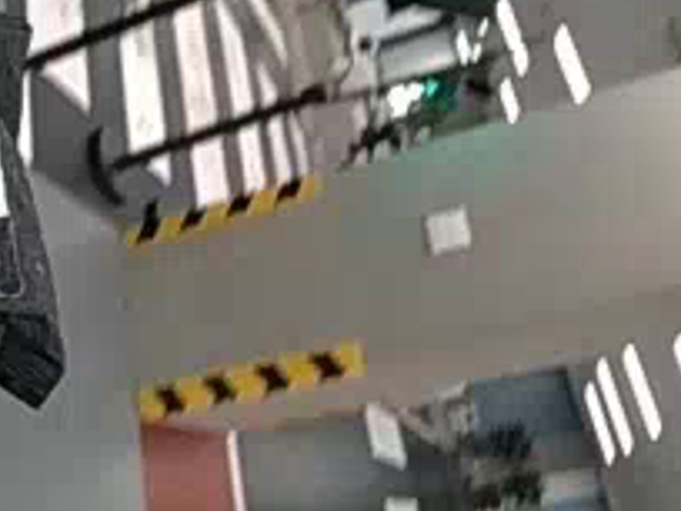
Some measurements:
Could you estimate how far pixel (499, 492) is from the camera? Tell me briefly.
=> About 10.56 m from the camera.
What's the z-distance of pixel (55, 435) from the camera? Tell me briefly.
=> About 1.94 m from the camera.
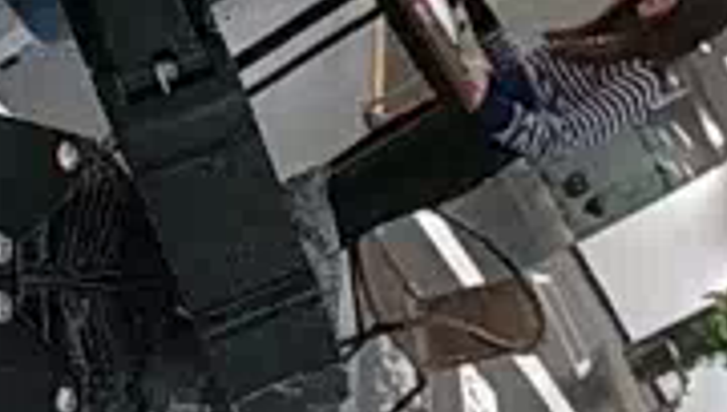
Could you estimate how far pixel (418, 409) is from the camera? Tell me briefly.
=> About 3.52 m from the camera.
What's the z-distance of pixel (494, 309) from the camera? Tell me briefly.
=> About 2.50 m from the camera.
